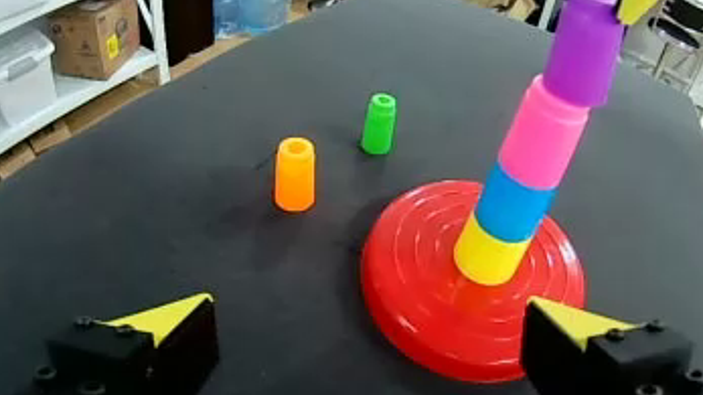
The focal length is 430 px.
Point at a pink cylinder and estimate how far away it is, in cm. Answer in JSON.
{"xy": [548, 126], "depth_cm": 20.6}
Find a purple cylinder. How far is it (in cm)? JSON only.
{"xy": [588, 35], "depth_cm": 17.4}
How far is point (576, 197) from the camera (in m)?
0.398
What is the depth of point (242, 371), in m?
0.224
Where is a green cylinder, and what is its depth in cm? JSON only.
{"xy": [381, 108], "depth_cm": 38.4}
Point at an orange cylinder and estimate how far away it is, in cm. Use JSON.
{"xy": [296, 156], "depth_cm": 31.1}
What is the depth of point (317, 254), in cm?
30.7
